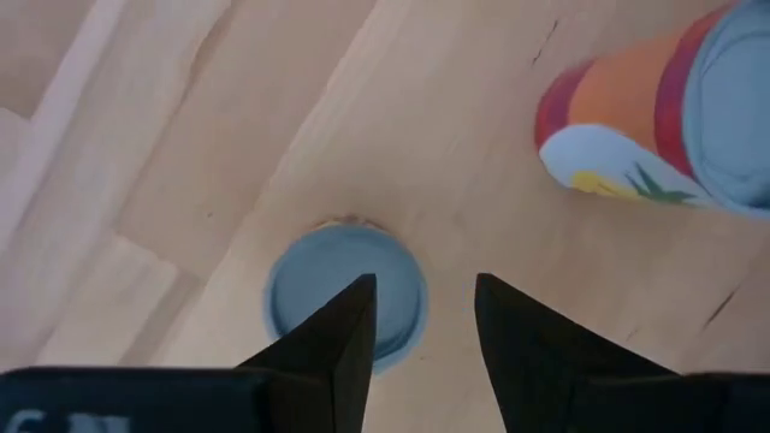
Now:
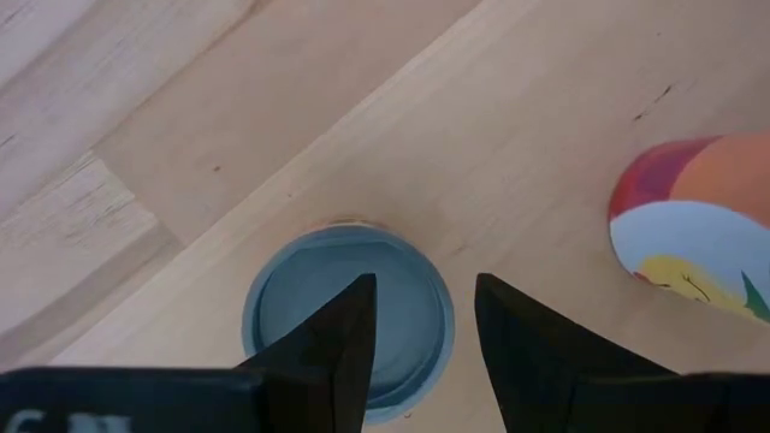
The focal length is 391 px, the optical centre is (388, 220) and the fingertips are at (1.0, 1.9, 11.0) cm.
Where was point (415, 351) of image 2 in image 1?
[402, 312]
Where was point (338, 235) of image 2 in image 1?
[320, 236]
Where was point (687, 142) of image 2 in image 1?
[574, 71]
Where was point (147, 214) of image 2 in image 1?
[170, 265]
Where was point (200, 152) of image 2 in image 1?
[192, 205]
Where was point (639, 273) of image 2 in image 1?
[574, 187]
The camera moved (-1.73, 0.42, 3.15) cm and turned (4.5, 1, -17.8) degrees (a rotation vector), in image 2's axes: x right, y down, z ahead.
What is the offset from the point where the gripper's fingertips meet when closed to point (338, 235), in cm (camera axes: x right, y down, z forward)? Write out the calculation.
Match in image 1: (320, 236)
Lens distortion: small
Without the rotation = (320, 236) rotated by (-4.5, -1, 17.8) degrees = (306, 244)
Shift in x = 306 - 338 = -32 px
Pixels from centre = 306 - 388 = -82 px
Depth = (focal length * move right - pixels from centre * move ahead) / shift = (391 * (-1.73) - (-82) * 3.15) / (-32) = (-676.43 - (-258.3)) / (-32) = -418.13 / (-32) = 13.1 cm
Right of the camera = (x - centre x) * depth / focal length = (338 - 388) * 13.1 / 391 = -1.7 cm
Down from the camera = (y - centre y) * depth / focal length = (235 - 220) * 13.1 / 391 = 0.5 cm
Offset = (right, down, depth) - fingertips = (-1.7, 0.5, 13.1) - (1.0, 1.9, 11.0) = (-2.7, -1.4, 2.1) cm
Between the fingers? no
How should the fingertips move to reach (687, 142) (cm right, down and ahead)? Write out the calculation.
Match in image 1: (574, 71)
Lens distortion: small
Without the rotation = (574, 71) rotated by (-4.5, -1, 17.8) degrees = (593, 166)
Shift in x = 593 - 687 = -94 px
Pixels from centre = 593 - 388 = 205 px
Depth = (focal length * move right - pixels from centre * move ahead) / shift = (391 * (-1.73) - 205 * 3.15) / (-94) = (-676.43 - 645.75) / (-94) = -1322.18 / (-94) = 14.1 cm
Right of the camera: about 11.0 cm
Down from the camera: about -2.8 cm
Offset = (right, down, depth) - fingertips = (11.0, -2.8, 14.1) - (1.0, 1.9, 11.0) = (10.0, -4.7, 3.1) cm
Between the fingers? no
